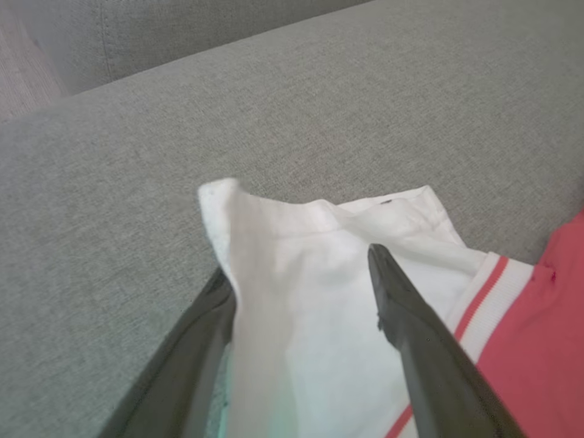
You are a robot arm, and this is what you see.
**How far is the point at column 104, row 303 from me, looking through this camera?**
approximately 10 centimetres

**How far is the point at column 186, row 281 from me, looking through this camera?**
approximately 11 centimetres

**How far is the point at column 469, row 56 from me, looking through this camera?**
approximately 19 centimetres

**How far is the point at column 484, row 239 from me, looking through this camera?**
approximately 14 centimetres

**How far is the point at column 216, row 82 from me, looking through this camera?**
approximately 16 centimetres

